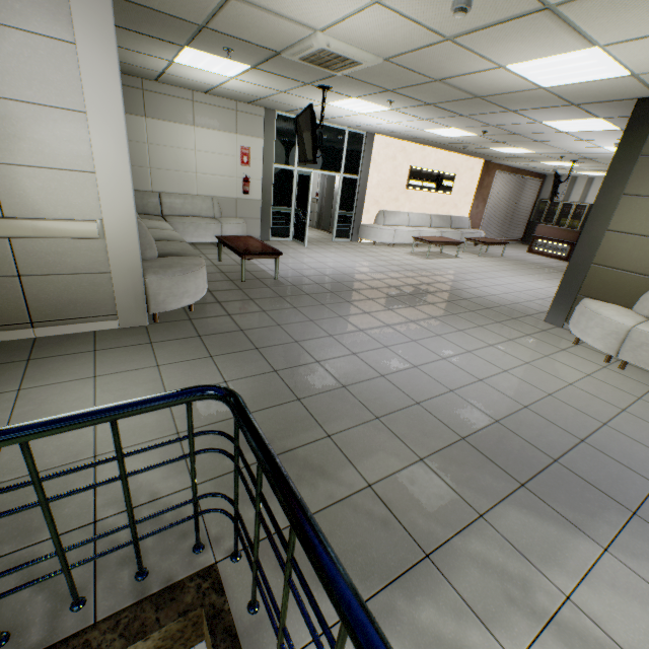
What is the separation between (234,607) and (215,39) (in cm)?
570

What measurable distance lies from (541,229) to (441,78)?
444 inches

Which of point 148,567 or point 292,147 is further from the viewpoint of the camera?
point 292,147

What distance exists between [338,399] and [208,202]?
23.2ft

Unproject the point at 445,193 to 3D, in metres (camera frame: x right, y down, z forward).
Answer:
(4.70, -5.09, 12.59)

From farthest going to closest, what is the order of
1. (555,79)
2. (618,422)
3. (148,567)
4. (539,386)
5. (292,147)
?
(292,147) → (555,79) → (539,386) → (618,422) → (148,567)

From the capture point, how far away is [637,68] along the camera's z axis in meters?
3.51

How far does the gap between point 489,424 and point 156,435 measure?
2730mm

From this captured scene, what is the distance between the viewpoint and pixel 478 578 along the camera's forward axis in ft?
5.57

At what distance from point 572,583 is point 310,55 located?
5.58m

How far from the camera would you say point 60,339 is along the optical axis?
132 inches

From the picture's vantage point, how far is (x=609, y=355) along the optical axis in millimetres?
4344

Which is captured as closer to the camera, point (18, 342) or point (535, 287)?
point (18, 342)

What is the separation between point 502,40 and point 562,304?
3.97m

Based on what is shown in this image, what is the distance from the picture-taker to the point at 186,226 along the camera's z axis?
7.44 metres

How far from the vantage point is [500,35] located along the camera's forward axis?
3.19 meters

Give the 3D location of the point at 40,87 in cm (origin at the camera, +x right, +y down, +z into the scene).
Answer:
(-236, -196, 269)

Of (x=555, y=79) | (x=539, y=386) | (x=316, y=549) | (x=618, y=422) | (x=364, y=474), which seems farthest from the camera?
(x=555, y=79)

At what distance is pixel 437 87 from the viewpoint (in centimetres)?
496

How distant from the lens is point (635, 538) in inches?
79.4

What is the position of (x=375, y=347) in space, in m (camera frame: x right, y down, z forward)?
(0.63, 0.28, 4.02)

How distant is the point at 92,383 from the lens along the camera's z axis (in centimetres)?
277

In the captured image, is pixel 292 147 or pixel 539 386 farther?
pixel 292 147
